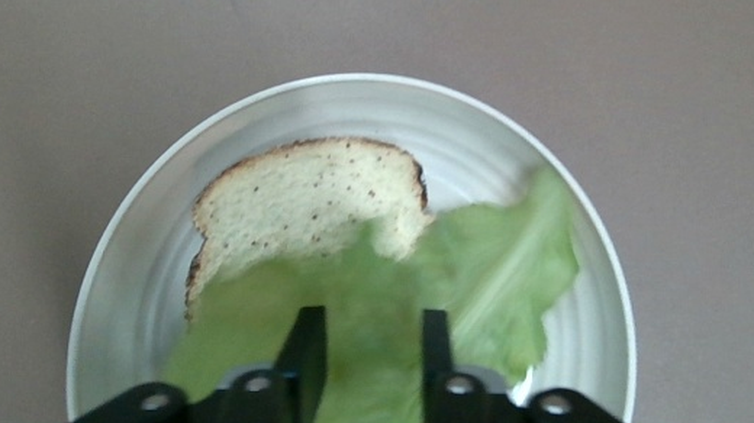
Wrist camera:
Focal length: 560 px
What lateral correction lines the TCP up with the lettuce? 0.035 metres right or so.
Please estimate how far the lettuce lies ahead of the gripper tips along its pointing axis. Still 0.018 metres.
